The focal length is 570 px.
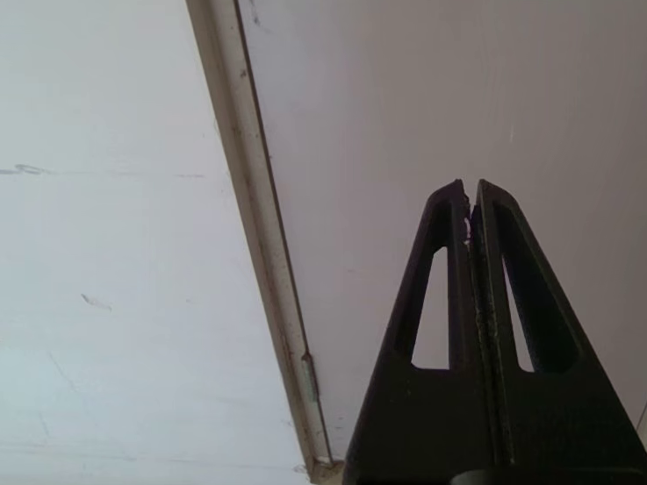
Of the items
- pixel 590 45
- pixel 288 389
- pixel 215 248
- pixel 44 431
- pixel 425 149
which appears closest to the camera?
pixel 590 45

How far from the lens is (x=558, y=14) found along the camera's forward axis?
0.475 m

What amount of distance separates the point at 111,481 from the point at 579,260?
3.210 feet

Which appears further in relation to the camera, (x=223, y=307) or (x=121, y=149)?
(x=223, y=307)

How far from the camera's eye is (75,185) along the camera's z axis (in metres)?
0.681

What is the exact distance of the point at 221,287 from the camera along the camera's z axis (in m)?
0.746

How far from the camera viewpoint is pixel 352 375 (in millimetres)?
875

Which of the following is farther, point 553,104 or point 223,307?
point 223,307

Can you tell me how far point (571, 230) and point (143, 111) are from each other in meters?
0.476

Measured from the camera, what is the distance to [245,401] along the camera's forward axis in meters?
0.912

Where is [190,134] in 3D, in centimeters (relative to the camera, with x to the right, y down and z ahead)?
(-13.2, -11.0, 60.2)

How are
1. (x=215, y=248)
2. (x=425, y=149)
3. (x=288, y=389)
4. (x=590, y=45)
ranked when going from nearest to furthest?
(x=590, y=45), (x=425, y=149), (x=215, y=248), (x=288, y=389)

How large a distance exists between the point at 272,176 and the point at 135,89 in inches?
6.38

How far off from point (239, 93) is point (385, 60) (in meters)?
0.156

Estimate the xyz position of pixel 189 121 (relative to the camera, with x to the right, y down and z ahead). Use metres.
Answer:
(-0.131, -0.121, 0.592)

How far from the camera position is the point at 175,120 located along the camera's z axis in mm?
594

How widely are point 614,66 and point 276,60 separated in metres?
0.324

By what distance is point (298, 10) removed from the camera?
525 millimetres

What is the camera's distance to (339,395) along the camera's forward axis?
3.001 ft

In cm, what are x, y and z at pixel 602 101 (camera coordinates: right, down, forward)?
(27.2, -13.8, 51.6)

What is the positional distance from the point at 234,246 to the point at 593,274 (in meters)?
0.434

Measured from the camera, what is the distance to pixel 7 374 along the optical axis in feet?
3.208

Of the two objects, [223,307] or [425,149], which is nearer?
[425,149]
